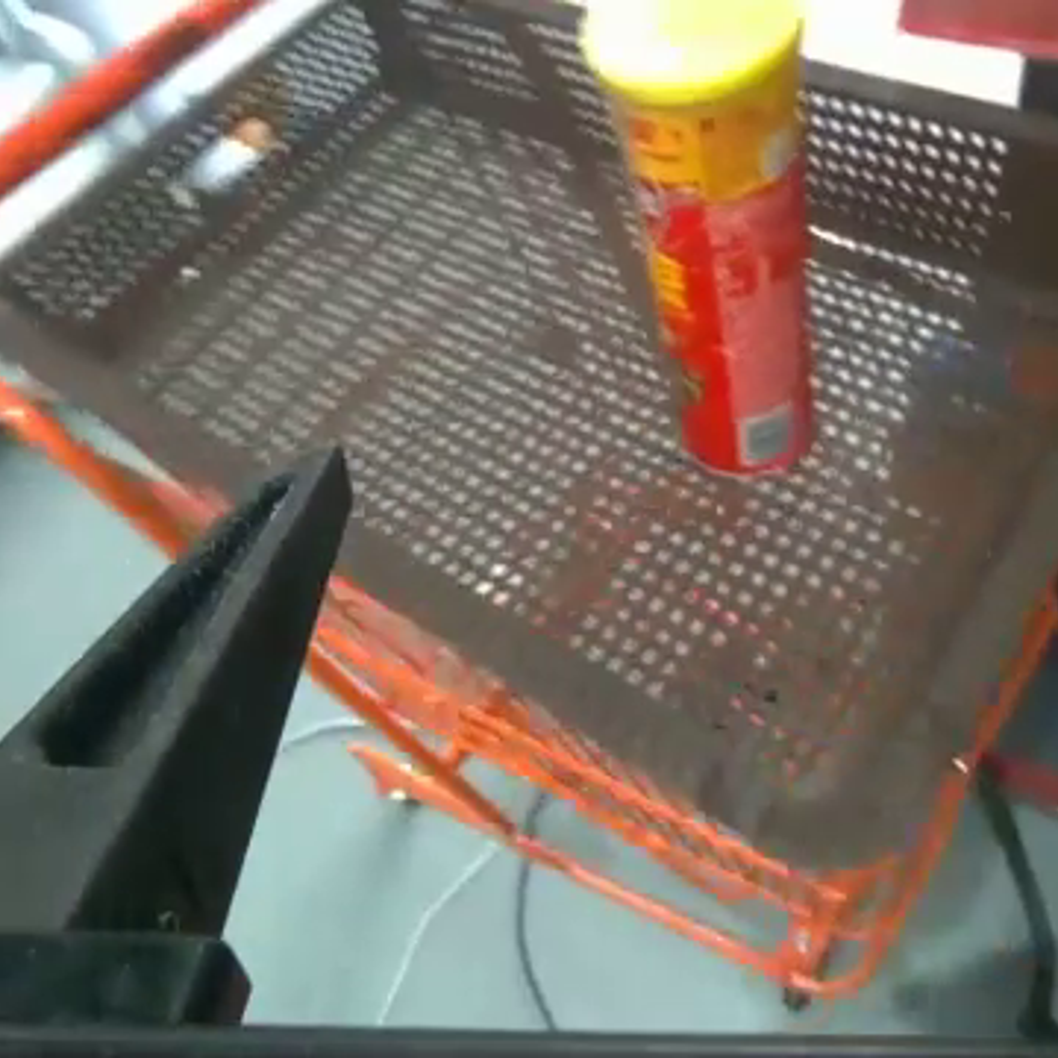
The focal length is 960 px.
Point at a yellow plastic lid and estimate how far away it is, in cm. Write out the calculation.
Pixel: (677, 54)
Endpoints: (586, 52), (789, 52)
Size in pixels = 789 − 586 = 203 px
Real size ≈ 6.4 cm
Depth = focal length × real size ÷ size in pixels = 960 × 6.4 ÷ 203 = 30.3 cm
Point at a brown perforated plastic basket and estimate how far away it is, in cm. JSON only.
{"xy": [383, 304], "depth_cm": 56.2}
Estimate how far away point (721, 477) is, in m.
0.476
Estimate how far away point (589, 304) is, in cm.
53.4
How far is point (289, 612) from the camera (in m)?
0.105
